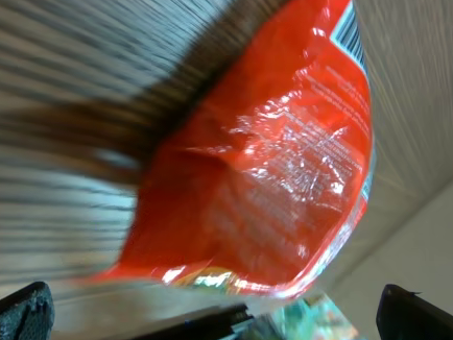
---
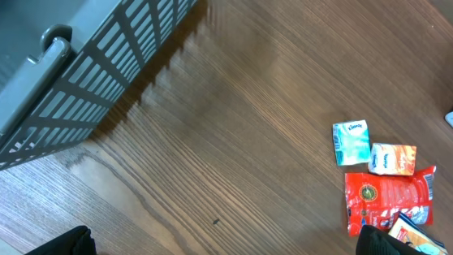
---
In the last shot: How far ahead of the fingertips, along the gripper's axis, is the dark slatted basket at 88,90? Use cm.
Along the gripper's pointing direction, the dark slatted basket at 88,90 lies ahead of the fingertips by 18.4 cm.
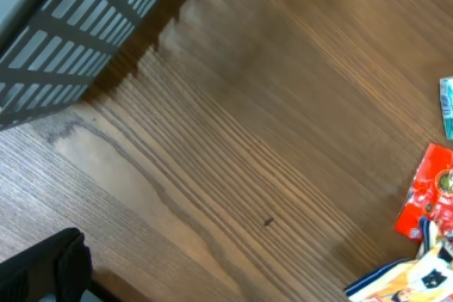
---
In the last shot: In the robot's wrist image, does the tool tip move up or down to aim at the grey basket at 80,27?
For the fingers to point right at the grey basket at 80,27, the wrist-cam view says move up.
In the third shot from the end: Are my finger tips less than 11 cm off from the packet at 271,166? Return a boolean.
True
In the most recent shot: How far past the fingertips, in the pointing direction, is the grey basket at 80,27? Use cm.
Measured along the approach axis, the fingertips are short of the grey basket at 80,27 by 17.9 cm.
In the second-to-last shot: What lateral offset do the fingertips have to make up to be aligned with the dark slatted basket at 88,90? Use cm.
Compared with the fingertips, the dark slatted basket at 88,90 sits off to the side by 13.4 cm to the left.
